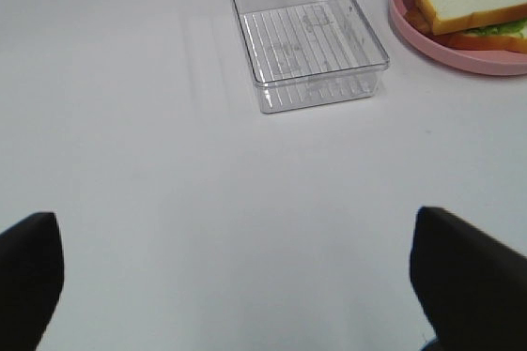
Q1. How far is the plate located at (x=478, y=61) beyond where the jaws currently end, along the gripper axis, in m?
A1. 0.361 m.

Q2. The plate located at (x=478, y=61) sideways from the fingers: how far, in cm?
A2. 25.2 cm to the right.

